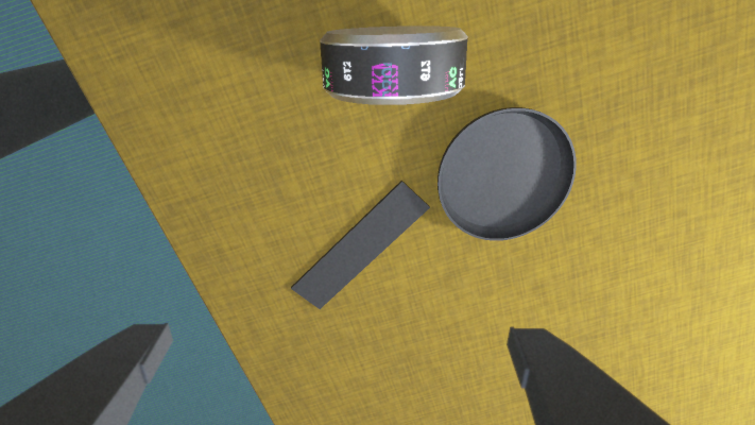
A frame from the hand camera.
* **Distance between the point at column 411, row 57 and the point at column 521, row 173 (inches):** 6.3
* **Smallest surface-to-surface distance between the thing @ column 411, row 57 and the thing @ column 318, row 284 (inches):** 2.9
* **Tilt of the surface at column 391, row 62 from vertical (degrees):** 81
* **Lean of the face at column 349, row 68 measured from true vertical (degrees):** 50
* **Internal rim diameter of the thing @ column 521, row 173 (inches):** 4.0
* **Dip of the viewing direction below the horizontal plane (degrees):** 65
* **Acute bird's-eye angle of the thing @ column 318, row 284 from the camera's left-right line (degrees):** 45
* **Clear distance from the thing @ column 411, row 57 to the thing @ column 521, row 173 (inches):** 1.5
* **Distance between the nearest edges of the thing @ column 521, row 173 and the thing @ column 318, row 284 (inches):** 0.4
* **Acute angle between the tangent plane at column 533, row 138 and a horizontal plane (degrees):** 0
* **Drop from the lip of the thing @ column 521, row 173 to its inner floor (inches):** 0.5
